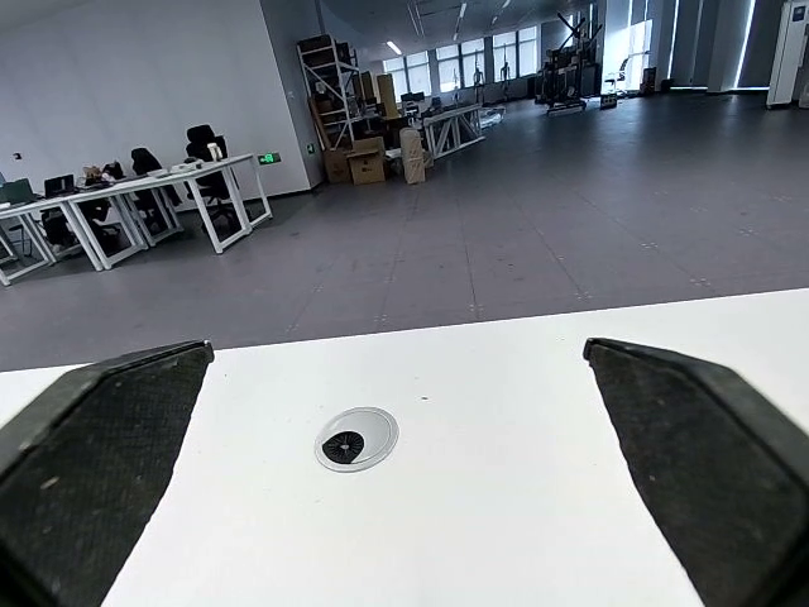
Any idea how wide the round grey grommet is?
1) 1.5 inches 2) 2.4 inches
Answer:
2) 2.4 inches
